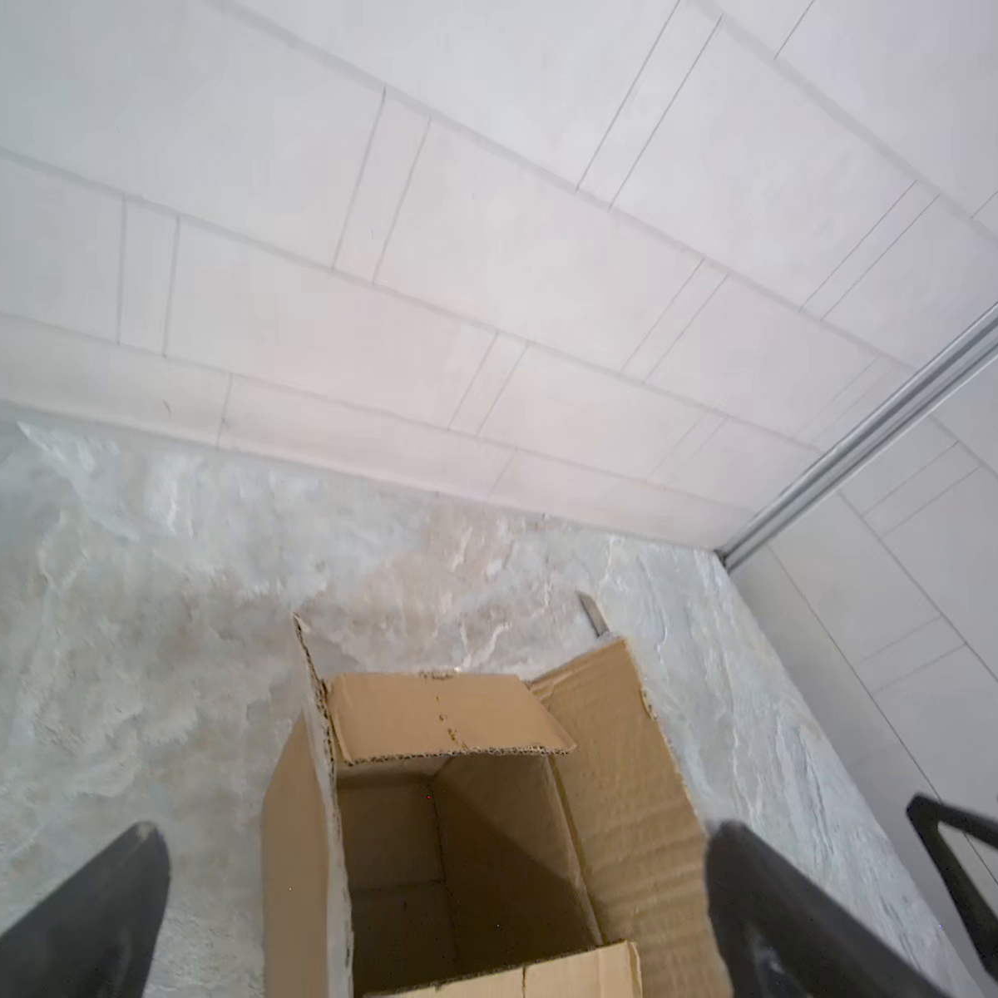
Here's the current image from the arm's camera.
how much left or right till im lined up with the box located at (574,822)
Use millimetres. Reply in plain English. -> Seen from the wrist camera, the box located at (574,822) is offset from the fingertips by 77 mm right.
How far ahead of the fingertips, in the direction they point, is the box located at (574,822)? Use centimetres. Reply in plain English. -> The approach depth from the fingertips to the box located at (574,822) is about 13.7 cm.
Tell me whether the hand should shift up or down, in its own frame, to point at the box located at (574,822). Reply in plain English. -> To aim directly at the box located at (574,822), the end effector must shift, in its own frame, down.
